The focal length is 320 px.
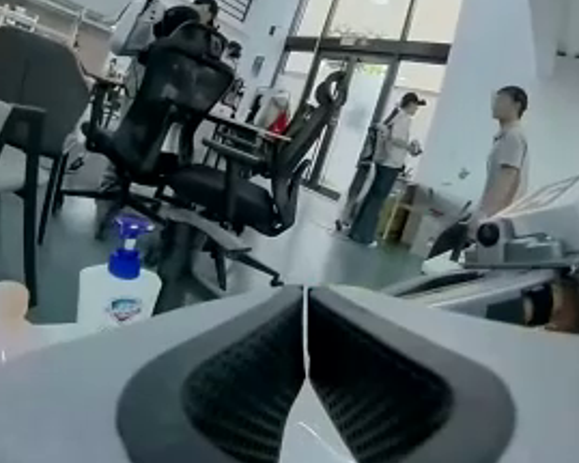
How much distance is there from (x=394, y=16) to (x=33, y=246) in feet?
17.961

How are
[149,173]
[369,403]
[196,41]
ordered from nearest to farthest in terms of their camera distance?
[369,403] < [196,41] < [149,173]

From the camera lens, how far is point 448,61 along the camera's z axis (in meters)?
3.529

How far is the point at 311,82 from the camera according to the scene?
216.17 inches

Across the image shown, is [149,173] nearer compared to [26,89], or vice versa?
[26,89]

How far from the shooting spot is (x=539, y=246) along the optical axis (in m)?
0.174

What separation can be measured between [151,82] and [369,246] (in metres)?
2.740

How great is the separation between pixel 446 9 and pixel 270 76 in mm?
3581

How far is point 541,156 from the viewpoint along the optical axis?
300.2 centimetres

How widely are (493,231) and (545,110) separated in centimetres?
406.0

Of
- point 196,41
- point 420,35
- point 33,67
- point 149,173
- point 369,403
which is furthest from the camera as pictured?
point 420,35

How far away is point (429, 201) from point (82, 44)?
6.039 metres

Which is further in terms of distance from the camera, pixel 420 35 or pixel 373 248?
pixel 420 35

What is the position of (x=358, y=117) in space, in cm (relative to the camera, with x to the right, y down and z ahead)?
(111.8, -179.8, 490.5)

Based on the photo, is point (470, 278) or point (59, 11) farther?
point (59, 11)

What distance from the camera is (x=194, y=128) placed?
64.57 inches

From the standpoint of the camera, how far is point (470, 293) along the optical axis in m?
0.157

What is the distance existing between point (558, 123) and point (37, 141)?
4.330 m

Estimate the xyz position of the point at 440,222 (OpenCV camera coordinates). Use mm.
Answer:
(1638, -36, 3409)

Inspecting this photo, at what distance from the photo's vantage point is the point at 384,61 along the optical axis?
4.499 meters

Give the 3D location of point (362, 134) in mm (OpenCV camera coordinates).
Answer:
(1161, -1490, 4863)

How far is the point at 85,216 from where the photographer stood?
1661mm

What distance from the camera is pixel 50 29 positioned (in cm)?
437.3
